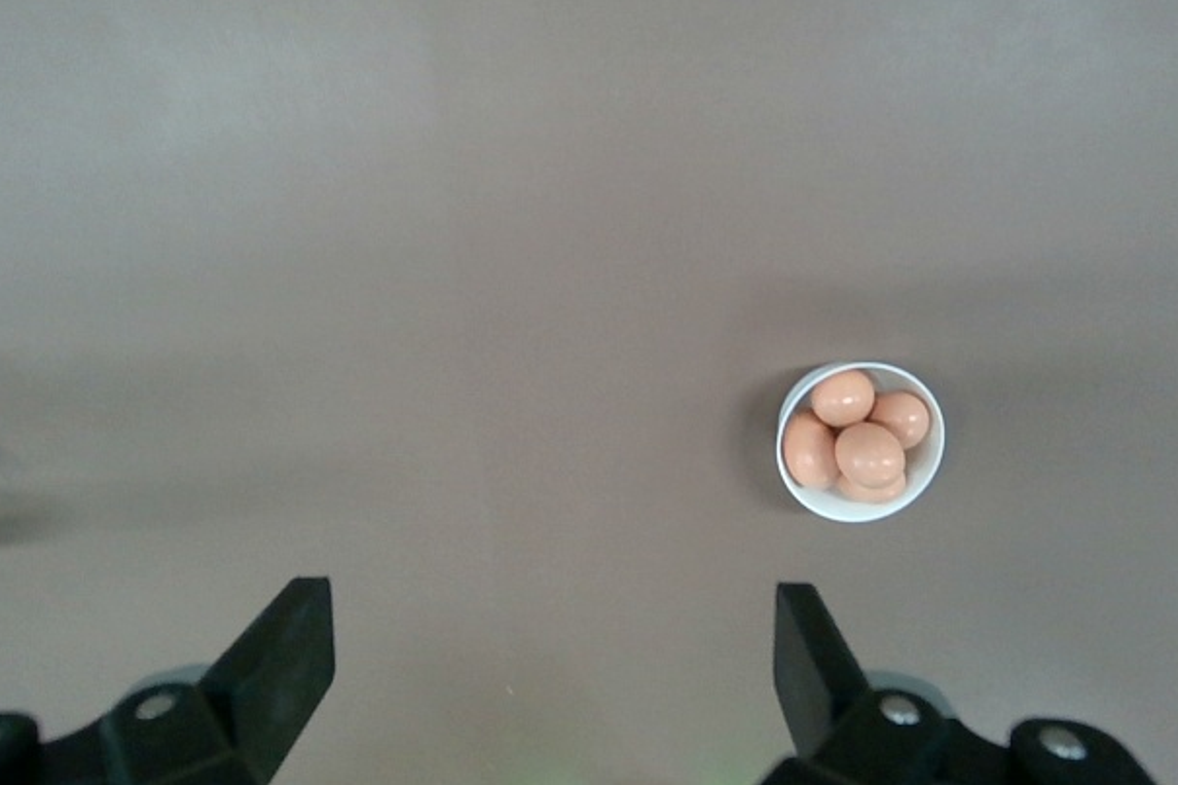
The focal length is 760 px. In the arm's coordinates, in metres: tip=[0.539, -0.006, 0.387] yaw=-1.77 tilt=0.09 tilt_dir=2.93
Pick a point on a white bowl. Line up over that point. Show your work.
White bowl: pixel (888, 378)
Going straight down, the gripper lands at: (590, 294)
Gap right in the image ≈ 0.215 m
Gap up in the image ≈ -0.063 m
Image right, in the arm's axes = (cos(yaw), sin(yaw)) = (cos(-1.77), sin(-1.77)) = (-0.198, -0.980)
Image up, in the arm's axes = (-sin(yaw), cos(yaw)) = (0.980, -0.198)
Move = gap right × image right + gap up × image up = 0.215 × (-0.198, -0.980) + (-0.063) × (0.980, -0.198) = (-0.104, -0.198) m
New position = tip + move = (0.539, -0.006) + (-0.104, -0.198) = (0.435, -0.204) m
Length of the move = √((-0.104)² + (-0.198)²) = 0.224 m
Lined up before moving (within 0.02 m)? 0.224 ≥ 0.02, so no
